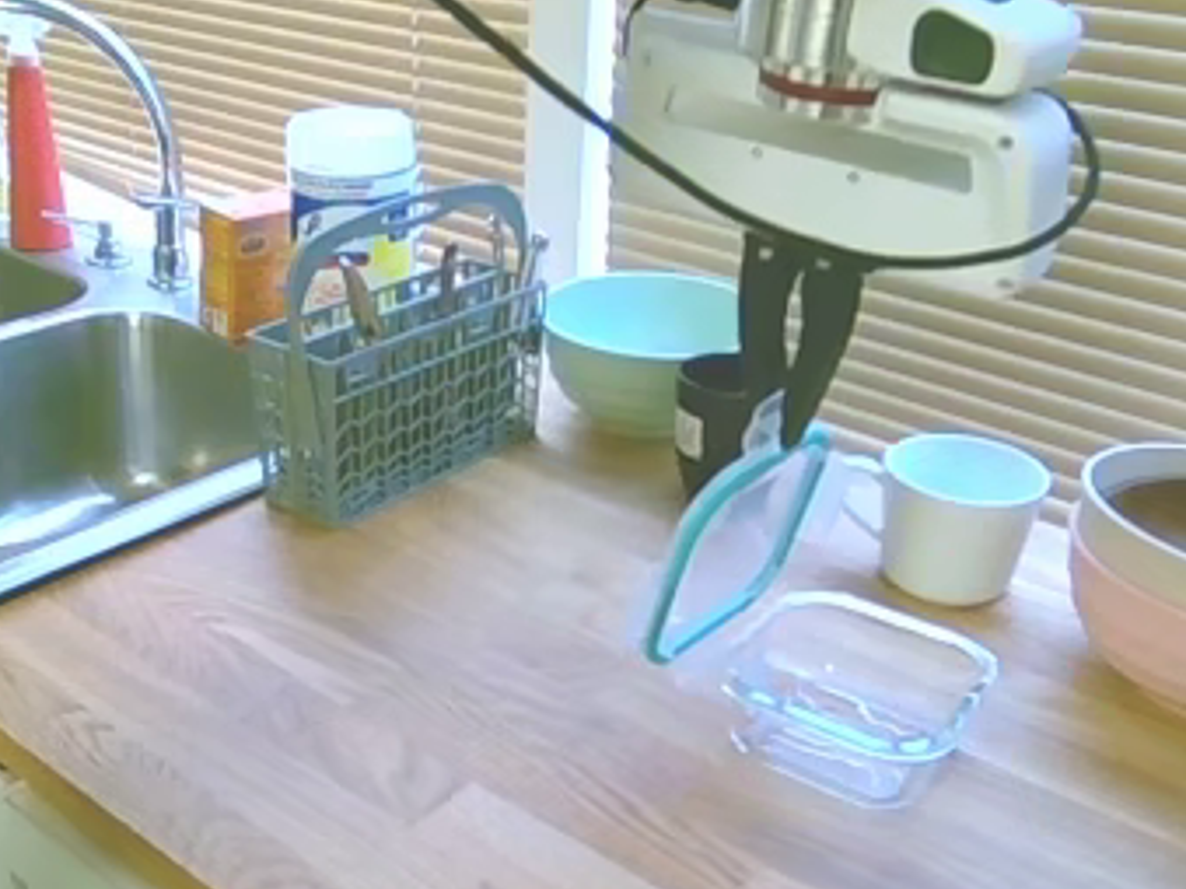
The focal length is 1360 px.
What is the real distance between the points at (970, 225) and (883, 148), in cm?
4.7
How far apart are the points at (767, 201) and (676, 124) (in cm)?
5.5
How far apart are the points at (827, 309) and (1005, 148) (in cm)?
10.7
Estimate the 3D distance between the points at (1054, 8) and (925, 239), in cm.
9.2
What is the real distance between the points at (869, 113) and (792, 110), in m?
0.036
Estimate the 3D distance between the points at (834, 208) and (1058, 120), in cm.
9.1
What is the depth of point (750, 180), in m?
0.583
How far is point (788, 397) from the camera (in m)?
0.621
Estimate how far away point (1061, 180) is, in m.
0.510
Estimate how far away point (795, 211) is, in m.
0.574
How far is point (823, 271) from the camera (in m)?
0.584
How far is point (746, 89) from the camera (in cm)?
57.1
